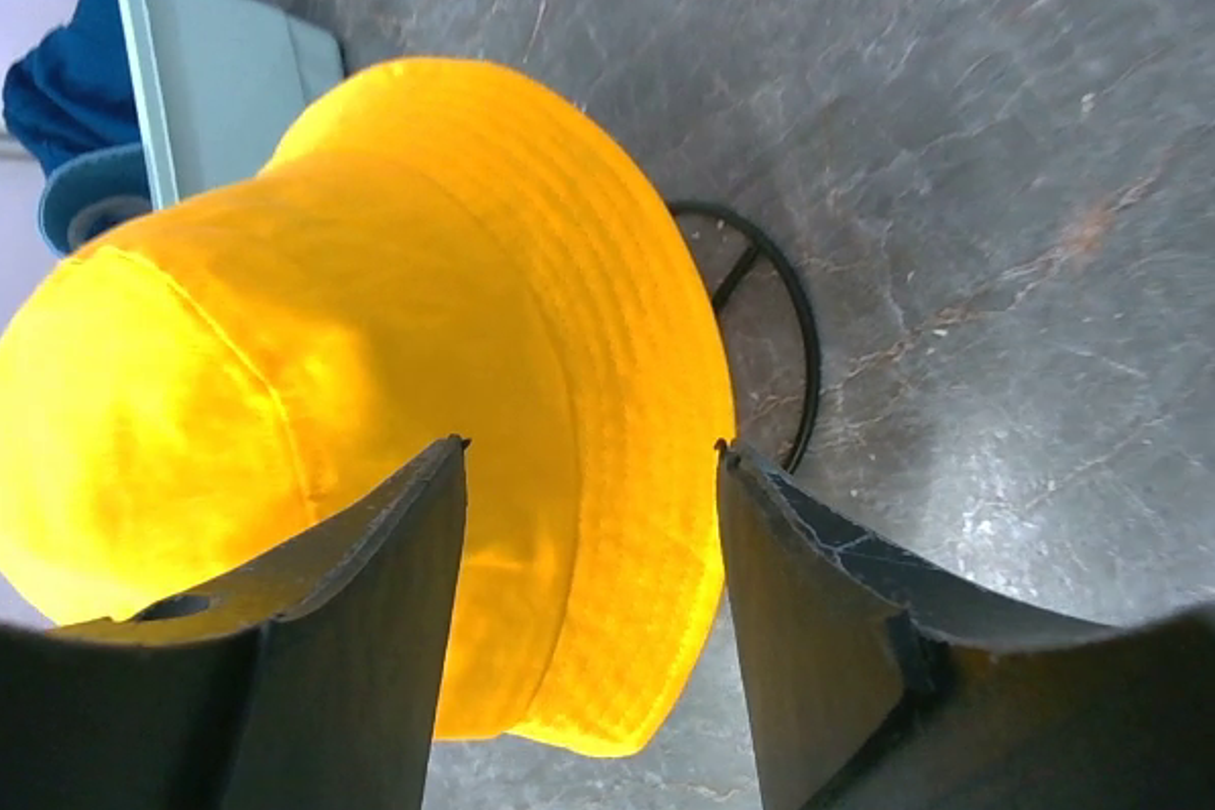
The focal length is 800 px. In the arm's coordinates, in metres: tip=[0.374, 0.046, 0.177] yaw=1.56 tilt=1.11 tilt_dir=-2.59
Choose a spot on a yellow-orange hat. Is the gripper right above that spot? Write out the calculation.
Yellow-orange hat: at (446, 259)
Where the gripper would land: (956, 415)
Offset right in the picture ≈ -0.075 m
Offset up in the picture ≈ 0.046 m
Picture right, in the arm's axes = (cos(yaw), sin(yaw)) = (cos(1.56), sin(1.56)) = (0.011, 1.000)
Picture up, in the arm's axes = (-sin(yaw), cos(yaw)) = (-1.000, 0.011)
Move = offset right · picture right + offset up · picture up = -0.075 · (0.011, 1.000) + 0.046 · (-1.000, 0.011) = (-0.047, -0.074) m
Target = tip + move = (0.374, 0.046) + (-0.047, -0.074) = (0.327, -0.028) m
Distance to move = √((-0.047)² + (-0.074)²) = 0.088 m
Lined up (within 0.02 m)? 0.088 ≥ 0.02, so no
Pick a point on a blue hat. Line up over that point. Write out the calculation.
Blue hat: at (98, 190)
Where the gripper would land: (956, 415)
Offset right in the picture ≈ -0.392 m
Offset up in the picture ≈ 0.109 m
Picture right, in the arm's axes = (cos(yaw), sin(yaw)) = (cos(1.56), sin(1.56)) = (0.011, 1.000)
Picture up, in the arm's axes = (-sin(yaw), cos(yaw)) = (-1.000, 0.011)
Move = offset right · picture right + offset up · picture up = -0.392 · (0.011, 1.000) + 0.109 · (-1.000, 0.011) = (-0.113, -0.391) m
Target = tip + move = (0.374, 0.046) + (-0.113, -0.391) = (0.261, -0.345) m
Distance to move = √((-0.113)² + (-0.391)²) = 0.407 m
Lined up to begin with (within 0.02 m)? 0.407 ≥ 0.02, so no
